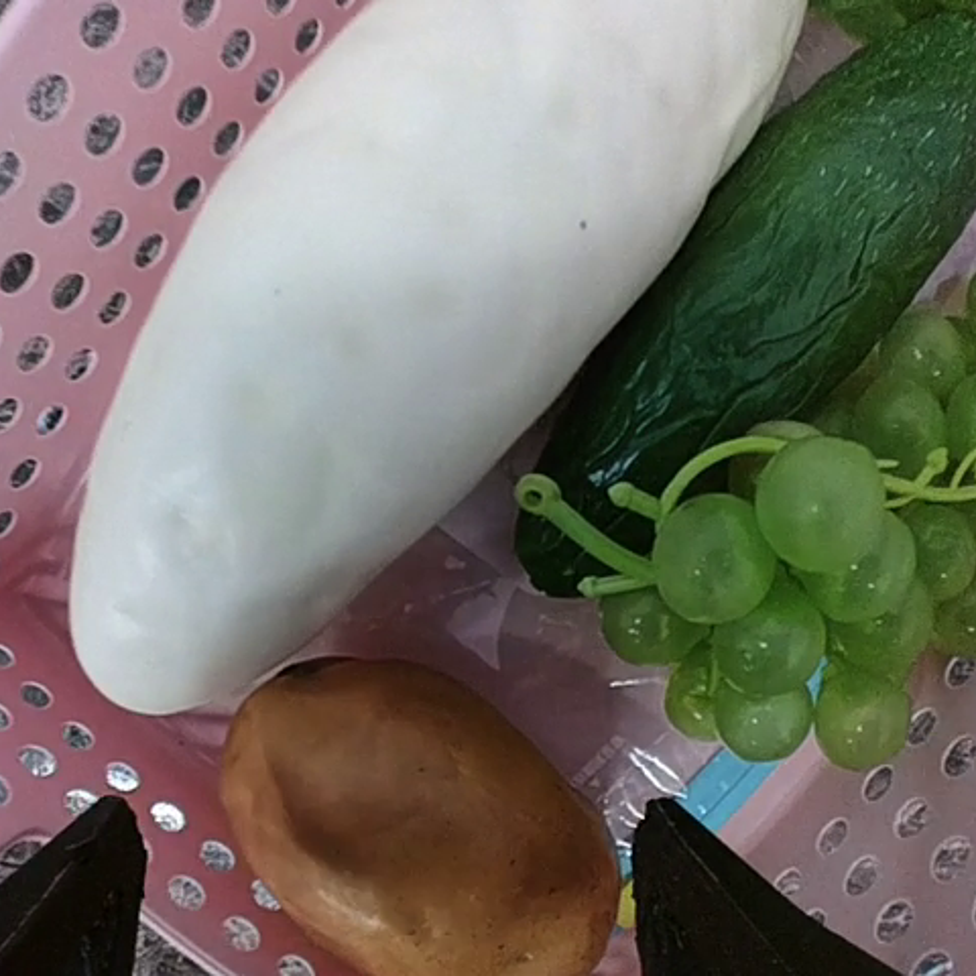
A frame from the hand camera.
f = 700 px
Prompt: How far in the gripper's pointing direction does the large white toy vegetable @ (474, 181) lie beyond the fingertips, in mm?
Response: 32 millimeters

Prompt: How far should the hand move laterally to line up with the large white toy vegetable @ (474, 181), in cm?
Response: Right 1.1 centimeters

